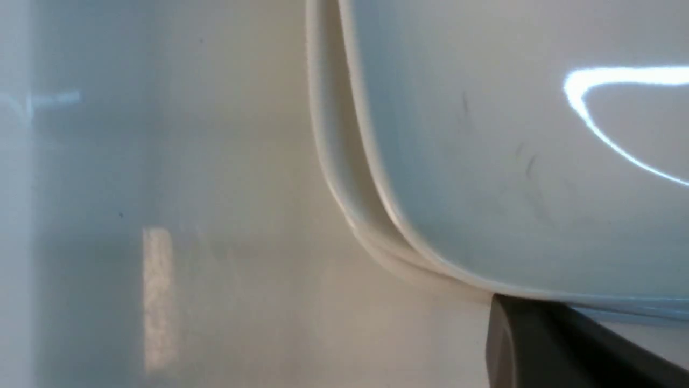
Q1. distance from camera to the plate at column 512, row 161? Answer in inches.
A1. About 5.5 in.

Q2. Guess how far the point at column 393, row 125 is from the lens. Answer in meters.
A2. About 0.140 m.

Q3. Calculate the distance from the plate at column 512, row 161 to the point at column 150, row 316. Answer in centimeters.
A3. About 12.1 cm.

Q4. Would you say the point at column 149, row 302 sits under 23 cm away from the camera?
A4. Yes.

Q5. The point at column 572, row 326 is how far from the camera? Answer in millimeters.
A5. About 97 mm.

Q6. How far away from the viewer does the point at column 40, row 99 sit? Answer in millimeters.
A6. About 152 mm.

